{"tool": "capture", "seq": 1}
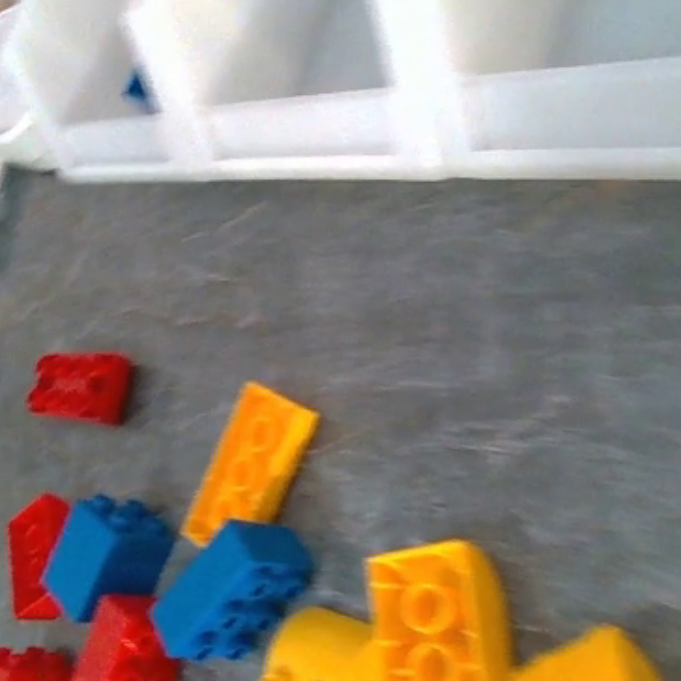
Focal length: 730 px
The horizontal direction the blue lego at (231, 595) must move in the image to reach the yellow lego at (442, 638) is right.
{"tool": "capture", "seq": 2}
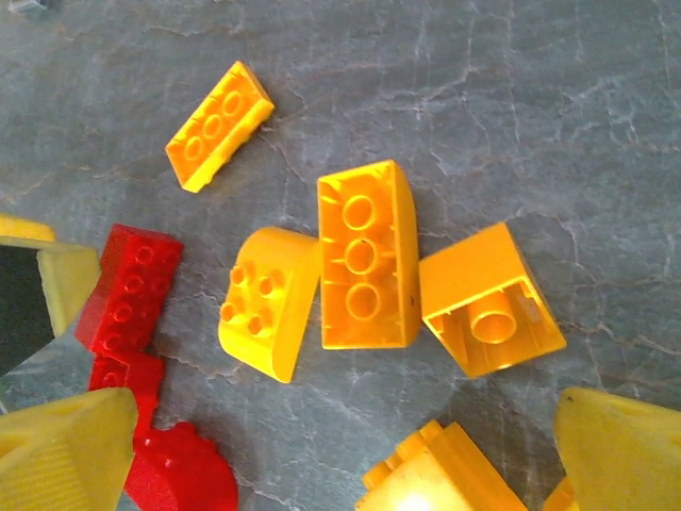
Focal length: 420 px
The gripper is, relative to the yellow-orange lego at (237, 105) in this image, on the right.
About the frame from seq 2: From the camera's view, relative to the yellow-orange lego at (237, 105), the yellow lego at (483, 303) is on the right.
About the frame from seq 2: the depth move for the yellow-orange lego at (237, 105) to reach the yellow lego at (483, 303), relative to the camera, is closer
